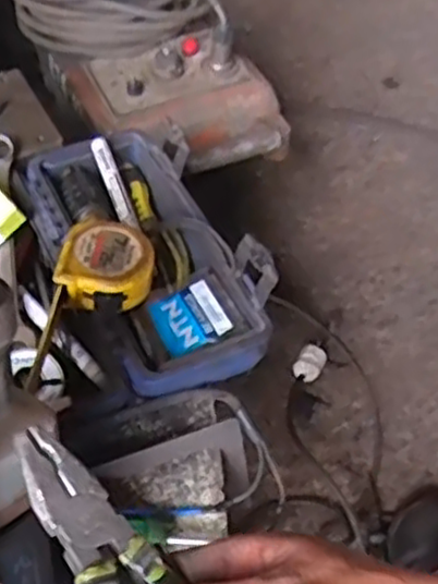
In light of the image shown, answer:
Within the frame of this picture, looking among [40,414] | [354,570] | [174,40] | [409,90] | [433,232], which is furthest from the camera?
[409,90]

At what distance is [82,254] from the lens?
58.6 centimetres

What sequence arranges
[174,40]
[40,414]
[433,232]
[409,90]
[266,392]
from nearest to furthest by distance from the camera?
1. [40,414]
2. [174,40]
3. [266,392]
4. [433,232]
5. [409,90]

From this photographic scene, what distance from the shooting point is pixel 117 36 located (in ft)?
2.857

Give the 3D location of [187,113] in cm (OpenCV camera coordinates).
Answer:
(-3.5, -19.2, 85.8)

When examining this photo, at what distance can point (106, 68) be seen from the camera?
87.1 centimetres

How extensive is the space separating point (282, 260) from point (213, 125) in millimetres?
334

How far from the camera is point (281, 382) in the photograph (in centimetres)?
98.1

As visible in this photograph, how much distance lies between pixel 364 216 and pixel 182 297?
0.578 metres

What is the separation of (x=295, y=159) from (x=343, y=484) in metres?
0.545

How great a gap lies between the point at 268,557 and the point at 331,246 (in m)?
0.862

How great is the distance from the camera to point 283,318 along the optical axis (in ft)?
3.431

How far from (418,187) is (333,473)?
0.496m

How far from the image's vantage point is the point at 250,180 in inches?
47.01

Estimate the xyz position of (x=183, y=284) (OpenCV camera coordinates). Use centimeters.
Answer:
(-3.0, -0.6, 65.5)

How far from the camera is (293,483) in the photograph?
908mm

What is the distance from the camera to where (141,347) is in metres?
0.581

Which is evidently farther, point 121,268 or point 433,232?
point 433,232

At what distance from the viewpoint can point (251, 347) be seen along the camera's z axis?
590 millimetres

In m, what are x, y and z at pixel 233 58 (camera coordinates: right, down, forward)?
(0.015, -0.257, 0.889)

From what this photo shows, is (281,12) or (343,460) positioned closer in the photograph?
(343,460)

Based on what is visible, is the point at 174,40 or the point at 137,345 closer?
the point at 137,345

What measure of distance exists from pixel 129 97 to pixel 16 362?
1.254 ft
